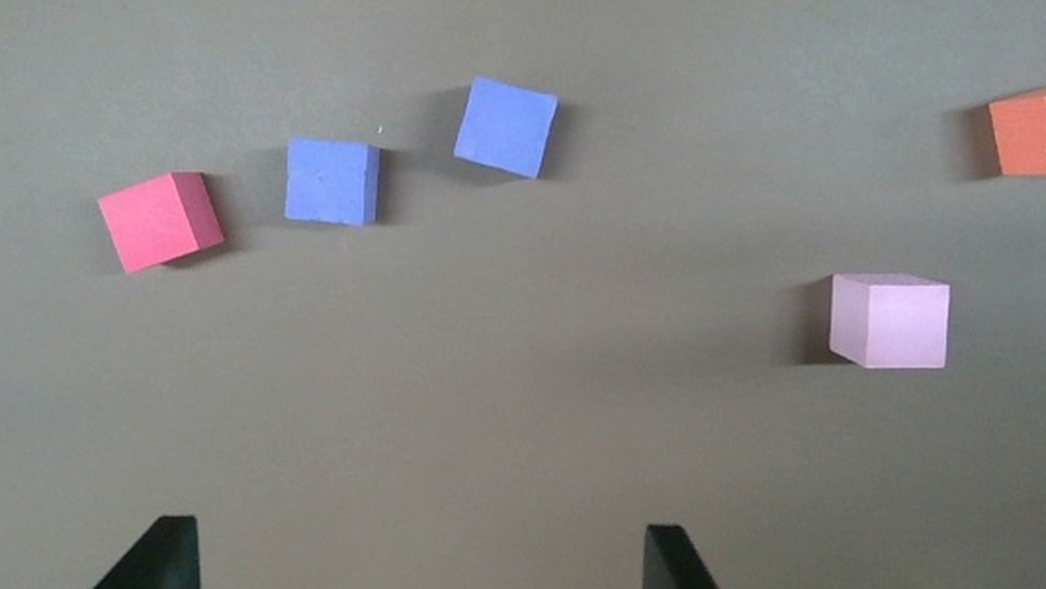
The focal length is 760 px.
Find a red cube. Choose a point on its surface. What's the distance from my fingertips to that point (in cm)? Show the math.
Where the fingertips would meet: pixel (421, 561), depth: about 16.4 cm
Red cube: pixel (161, 222), depth: about 55.7 cm
Forward = object depth - fingertip depth = 55.7 - 16.4 = 39.3 cm
Right of the fingertips: about -21.7 cm
Down from the fingertips: about -10.1 cm
Total distance = sqrt(forward^2 + right^2 + down^2) = sqrt(39.3^2 + (-21.7)^2 + (-10.1)^2) = 46.0 cm
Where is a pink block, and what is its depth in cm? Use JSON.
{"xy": [892, 323], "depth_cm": 55.1}
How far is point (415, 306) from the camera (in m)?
0.621
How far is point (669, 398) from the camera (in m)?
0.628
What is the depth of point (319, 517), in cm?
64.5
